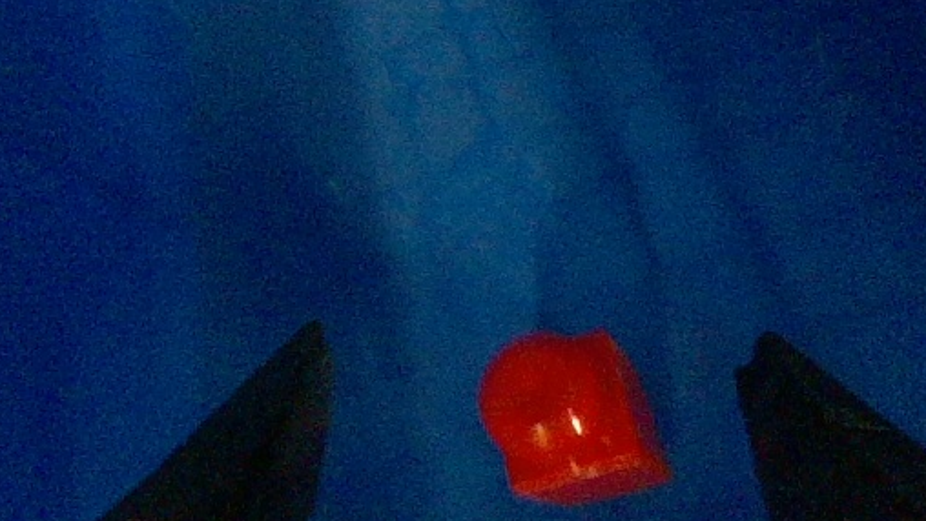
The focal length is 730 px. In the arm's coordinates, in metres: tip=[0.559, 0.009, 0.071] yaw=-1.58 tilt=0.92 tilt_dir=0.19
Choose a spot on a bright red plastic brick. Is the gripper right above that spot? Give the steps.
Bright red plastic brick: pixel (569, 416)
Spot straight below the gripper: (586, 391)
Offset right in the image: about -0.003 m
Offset up in the image: about -0.006 m
Image right, in the arm's axes = (cos(yaw), sin(yaw)) = (cos(-1.58), sin(-1.58)) = (-0.009, -1.000)
Image up, in the arm's axes = (-sin(yaw), cos(yaw)) = (1.000, -0.009)
Move = offset right * image right + offset up * image up = -0.003 * (-0.009, -1.000) + (-0.006) * (1.000, -0.009) = (-0.006, 0.003) m
Goal = tip + move = (0.559, 0.009) + (-0.006, 0.003) = (0.553, 0.012) m
Length of the move = sqrt((-0.006)^2 + 0.003^2) = 0.007 m
Lined up (within 0.02 m)? 0.007 < 0.02, so yes
